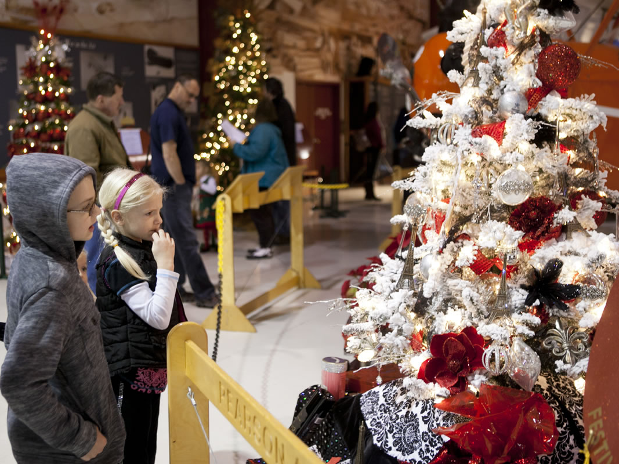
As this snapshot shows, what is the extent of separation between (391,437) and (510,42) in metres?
1.56

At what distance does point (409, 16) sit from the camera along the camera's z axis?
57.3 feet

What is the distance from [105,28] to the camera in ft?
30.6

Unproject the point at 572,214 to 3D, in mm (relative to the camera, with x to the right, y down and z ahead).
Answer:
(954, -64, 2351)

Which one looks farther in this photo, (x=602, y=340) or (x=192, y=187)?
(x=192, y=187)

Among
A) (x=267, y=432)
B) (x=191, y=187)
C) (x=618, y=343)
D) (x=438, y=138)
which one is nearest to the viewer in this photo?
(x=618, y=343)

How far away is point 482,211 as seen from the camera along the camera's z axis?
244 centimetres

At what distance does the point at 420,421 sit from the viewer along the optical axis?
7.45 feet

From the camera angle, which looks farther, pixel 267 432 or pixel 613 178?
pixel 613 178

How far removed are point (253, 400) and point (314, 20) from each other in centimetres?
1312

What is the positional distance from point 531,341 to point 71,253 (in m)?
1.69

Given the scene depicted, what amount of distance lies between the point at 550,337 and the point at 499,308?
25 cm

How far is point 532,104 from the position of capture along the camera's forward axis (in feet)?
8.19

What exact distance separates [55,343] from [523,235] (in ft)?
5.43

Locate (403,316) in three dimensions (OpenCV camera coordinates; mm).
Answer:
(360, 326, 2483)

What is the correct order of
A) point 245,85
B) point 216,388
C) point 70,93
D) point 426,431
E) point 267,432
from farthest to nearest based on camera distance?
point 245,85, point 70,93, point 426,431, point 216,388, point 267,432

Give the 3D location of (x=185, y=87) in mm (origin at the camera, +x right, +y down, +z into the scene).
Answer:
(-957, -1112, 5003)

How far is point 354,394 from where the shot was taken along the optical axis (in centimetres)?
267

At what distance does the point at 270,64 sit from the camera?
1233cm

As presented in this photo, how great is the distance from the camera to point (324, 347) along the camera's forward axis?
172 inches

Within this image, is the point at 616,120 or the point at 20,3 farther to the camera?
the point at 20,3

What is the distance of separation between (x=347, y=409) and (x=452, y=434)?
0.59 m

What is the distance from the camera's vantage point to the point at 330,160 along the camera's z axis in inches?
601
